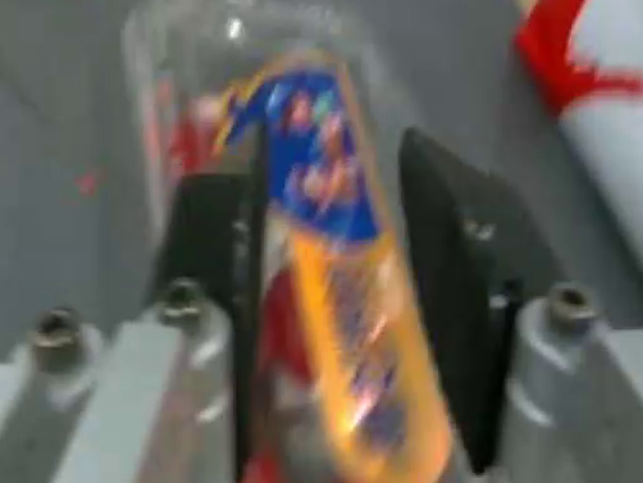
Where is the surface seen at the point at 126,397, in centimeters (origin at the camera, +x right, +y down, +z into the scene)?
(-2.2, 1.3, 6.9)

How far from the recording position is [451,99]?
0.376 metres

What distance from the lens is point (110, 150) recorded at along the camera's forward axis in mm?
248

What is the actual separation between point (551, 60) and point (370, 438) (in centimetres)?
29.3

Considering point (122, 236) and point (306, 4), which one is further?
point (306, 4)

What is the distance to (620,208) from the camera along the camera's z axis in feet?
1.209

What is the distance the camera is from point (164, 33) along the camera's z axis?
296mm

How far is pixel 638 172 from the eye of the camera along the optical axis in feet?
1.139

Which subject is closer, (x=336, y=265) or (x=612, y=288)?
(x=336, y=265)

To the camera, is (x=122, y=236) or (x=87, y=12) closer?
(x=122, y=236)

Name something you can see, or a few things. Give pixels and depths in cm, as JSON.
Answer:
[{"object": "box", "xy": [311, 150], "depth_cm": 23.3}]

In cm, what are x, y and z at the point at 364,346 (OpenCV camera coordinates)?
(1.3, 2.4, 19.7)

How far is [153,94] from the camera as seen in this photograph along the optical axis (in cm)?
27.2

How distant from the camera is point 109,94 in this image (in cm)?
26.2

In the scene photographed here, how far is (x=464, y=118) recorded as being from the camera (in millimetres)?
371

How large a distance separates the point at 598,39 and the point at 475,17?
0.327 feet

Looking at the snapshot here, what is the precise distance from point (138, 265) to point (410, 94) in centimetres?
19.0

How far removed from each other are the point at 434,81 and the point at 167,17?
165 mm
